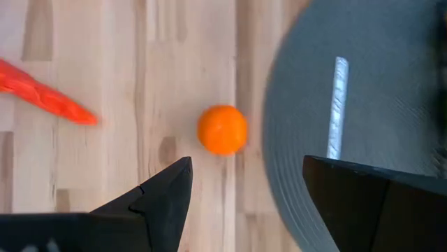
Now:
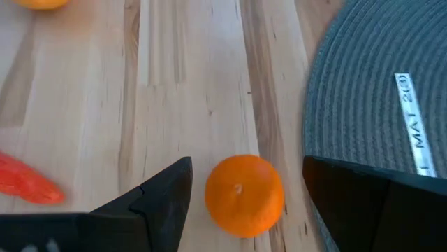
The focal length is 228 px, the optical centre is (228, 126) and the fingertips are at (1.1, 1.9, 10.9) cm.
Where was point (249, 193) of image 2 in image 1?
[225, 130]
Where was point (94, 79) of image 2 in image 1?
[109, 29]
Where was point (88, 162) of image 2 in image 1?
[110, 97]
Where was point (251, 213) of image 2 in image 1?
[225, 142]
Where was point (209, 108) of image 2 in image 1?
[203, 66]
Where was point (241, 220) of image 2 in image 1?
[218, 145]
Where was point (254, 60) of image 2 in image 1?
[241, 31]
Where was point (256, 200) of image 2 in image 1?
[229, 135]
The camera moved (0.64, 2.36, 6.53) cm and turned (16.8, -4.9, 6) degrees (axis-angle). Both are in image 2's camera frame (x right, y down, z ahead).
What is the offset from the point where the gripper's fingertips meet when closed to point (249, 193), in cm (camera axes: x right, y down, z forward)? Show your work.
Same point in image 1: (225, 130)
Lens distortion: small
Corrected for the turn = (225, 130) rotated by (-16.8, 4.9, -6) degrees = (249, 198)
Shift in y = 198 - 193 = 5 px, too small to triangulate
Depth: about 11.4 cm
Right of the camera = (x - centre x) * depth / focal length = (249 - 228) * 11.4 / 228 = 1.1 cm
Down from the camera = (y - centre y) * depth / focal length = (193 - 126) * 11.4 / 228 = 3.4 cm
From the fingertips = (right, down, depth) - fingertips = (1.1, 3.4, 11.4) - (1.1, 1.9, 10.9) = (0.0, 1.5, 0.5) cm
Between the fingers? maybe
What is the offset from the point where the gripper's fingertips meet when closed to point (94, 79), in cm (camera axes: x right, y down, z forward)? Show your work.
Same point in image 1: (109, 29)
Lens distortion: small
Corrected for the turn = (109, 29) rotated by (-16.8, 4.9, -6) degrees = (135, 113)
Shift in x = 135 - 94 = 41 px
Pixels from centre = 135 - 228 = -93 px
Depth = (focal length * move right - pixels from centre * move ahead) / shift = (228 * 0.64 - (-93) * 6.53) / 41 = (145.92 - (-607.29)) / 41 = 753.21 / 41 = 18.4 cm
Right of the camera = (x - centre x) * depth / focal length = (94 - 228) * 18.4 / 228 = -10.8 cm
Down from the camera = (y - centre y) * depth / focal length = (79 - 126) * 18.4 / 228 = -3.8 cm
From the fingertips = (right, down, depth) - fingertips = (-10.8, -3.8, 18.4) - (1.1, 1.9, 10.9) = (-11.9, -5.7, 7.5) cm
Between the fingers? no
